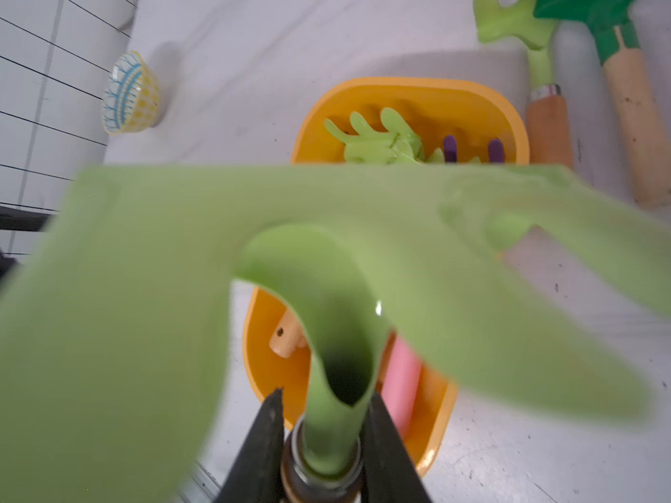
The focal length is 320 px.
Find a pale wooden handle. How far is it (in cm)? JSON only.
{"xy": [659, 179], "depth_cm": 17.2}
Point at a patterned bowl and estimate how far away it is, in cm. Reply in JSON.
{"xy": [131, 92], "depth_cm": 51.7}
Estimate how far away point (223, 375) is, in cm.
7.4
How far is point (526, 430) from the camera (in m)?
0.208
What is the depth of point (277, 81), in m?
0.379
